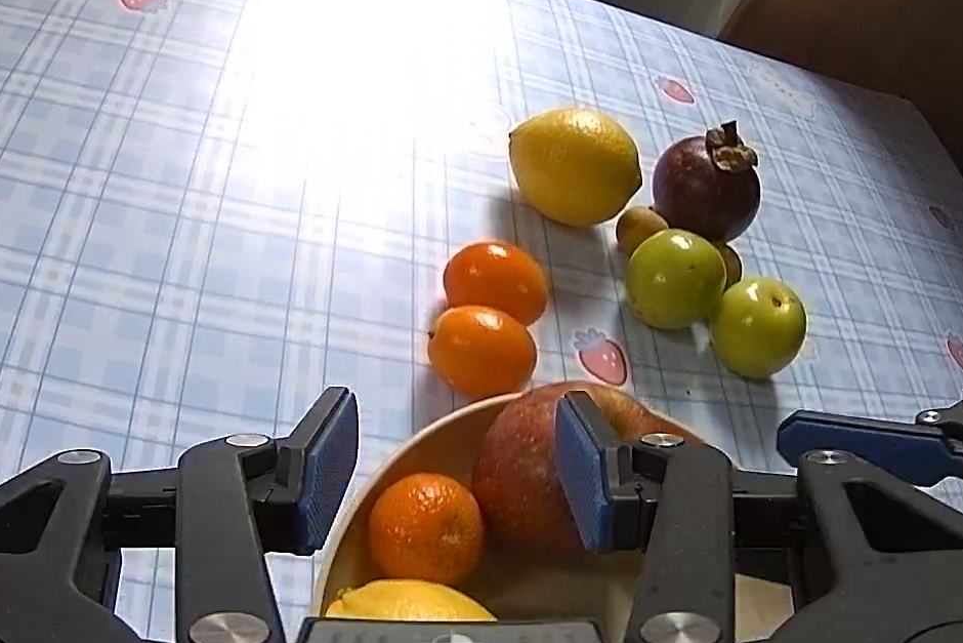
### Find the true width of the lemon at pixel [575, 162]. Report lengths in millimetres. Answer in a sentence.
For the lemon at pixel [575, 162], the width is 58 millimetres.

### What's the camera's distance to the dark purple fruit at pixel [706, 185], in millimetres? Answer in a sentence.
The camera sees the dark purple fruit at pixel [706, 185] at a depth of 371 millimetres.

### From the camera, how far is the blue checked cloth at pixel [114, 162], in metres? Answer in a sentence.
From the viewpoint of this photo, the blue checked cloth at pixel [114, 162] is 0.31 metres away.

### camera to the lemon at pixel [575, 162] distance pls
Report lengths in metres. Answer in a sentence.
The camera is separated from the lemon at pixel [575, 162] by 0.34 metres.

